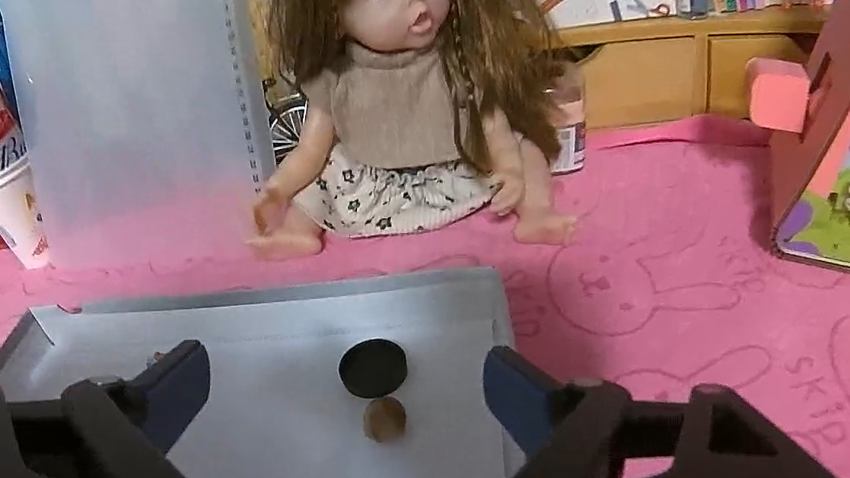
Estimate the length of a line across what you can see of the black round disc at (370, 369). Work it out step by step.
True size ≈ 3.3 cm
Edge pixels: (341, 378), (406, 359)
Size in the image = √((406 - 341)² + (378 - 359)²) = 68 px
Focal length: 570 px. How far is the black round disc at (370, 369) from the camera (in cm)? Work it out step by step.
Distance from the camera = focal length × true size / size in the image = 570 × 3.3 / 68 = 27.7 cm
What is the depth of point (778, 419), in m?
0.188
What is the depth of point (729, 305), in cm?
24.9
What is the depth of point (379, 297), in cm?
29.1
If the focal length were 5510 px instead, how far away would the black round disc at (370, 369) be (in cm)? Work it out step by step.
Distance from the camera = focal length × true size / size in the image = 5510 × 3.3 / 68 = 267.4 cm
